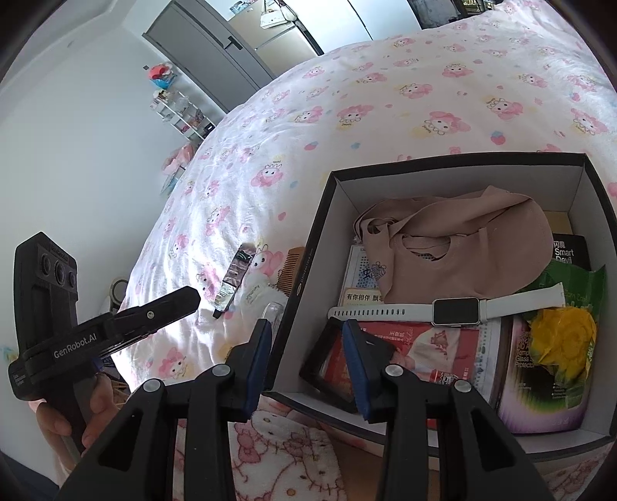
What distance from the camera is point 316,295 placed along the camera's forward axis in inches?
9.11

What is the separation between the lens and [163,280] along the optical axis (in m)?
0.532

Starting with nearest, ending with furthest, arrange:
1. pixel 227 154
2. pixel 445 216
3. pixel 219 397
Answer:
pixel 219 397, pixel 445 216, pixel 227 154

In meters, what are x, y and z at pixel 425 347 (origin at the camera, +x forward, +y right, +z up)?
(0.176, 0.103, -0.072)

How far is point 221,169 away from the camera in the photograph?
67.2 cm

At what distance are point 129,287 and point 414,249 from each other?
0.927 meters

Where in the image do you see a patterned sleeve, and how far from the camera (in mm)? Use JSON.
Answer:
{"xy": [278, 455], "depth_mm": 153}

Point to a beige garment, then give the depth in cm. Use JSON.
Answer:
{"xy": [455, 247], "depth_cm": 18.3}

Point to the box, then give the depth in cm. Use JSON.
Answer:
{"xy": [309, 270], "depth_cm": 22.0}

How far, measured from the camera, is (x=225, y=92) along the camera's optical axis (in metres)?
2.075

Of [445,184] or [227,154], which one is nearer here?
[445,184]

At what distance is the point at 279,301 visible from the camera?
0.308 m

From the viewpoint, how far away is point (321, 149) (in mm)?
436

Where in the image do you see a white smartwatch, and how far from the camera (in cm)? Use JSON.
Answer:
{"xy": [455, 310], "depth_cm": 16.8}

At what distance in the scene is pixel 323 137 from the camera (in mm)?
450

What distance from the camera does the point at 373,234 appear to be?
235mm

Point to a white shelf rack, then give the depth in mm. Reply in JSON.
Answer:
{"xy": [181, 112], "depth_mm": 1811}

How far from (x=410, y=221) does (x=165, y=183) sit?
2.306 m

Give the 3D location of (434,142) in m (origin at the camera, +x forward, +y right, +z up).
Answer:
(0.296, 0.202, 0.190)

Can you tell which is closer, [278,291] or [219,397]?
[219,397]

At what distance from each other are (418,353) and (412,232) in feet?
0.383

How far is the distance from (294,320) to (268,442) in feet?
0.386
